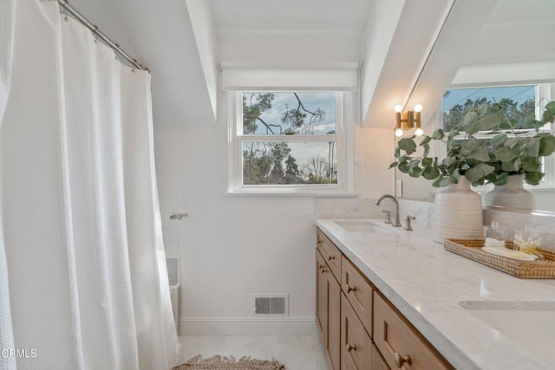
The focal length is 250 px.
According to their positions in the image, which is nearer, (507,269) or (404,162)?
(507,269)

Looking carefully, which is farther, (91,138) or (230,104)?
(230,104)

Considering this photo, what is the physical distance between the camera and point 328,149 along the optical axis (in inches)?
81.0

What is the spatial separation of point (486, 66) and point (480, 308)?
119cm

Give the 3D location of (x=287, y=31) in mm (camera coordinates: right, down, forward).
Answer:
(72, -1115, 1825)

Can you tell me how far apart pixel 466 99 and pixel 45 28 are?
184 centimetres

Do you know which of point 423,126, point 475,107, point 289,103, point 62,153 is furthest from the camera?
point 289,103

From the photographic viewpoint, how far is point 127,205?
1354mm

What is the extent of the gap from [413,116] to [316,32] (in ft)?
3.00

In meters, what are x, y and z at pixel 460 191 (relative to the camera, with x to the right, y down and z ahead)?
(0.79, 0.03, 1.08)

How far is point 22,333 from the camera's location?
30.3 inches

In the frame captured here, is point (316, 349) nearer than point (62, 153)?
No

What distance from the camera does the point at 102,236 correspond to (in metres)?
1.03

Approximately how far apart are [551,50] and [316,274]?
1630mm

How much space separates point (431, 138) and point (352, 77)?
968mm

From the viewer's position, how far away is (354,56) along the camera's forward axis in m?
1.88

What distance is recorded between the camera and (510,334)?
539mm

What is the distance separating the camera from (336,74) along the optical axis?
74.5 inches

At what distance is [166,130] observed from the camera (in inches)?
74.6

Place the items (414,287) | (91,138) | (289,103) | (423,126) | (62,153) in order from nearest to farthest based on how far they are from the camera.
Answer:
1. (414,287)
2. (62,153)
3. (91,138)
4. (423,126)
5. (289,103)

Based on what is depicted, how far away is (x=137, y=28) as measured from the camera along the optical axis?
131cm

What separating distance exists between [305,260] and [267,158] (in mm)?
860

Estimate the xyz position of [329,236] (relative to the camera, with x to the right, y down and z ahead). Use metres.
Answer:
(0.29, 0.28, 1.40)
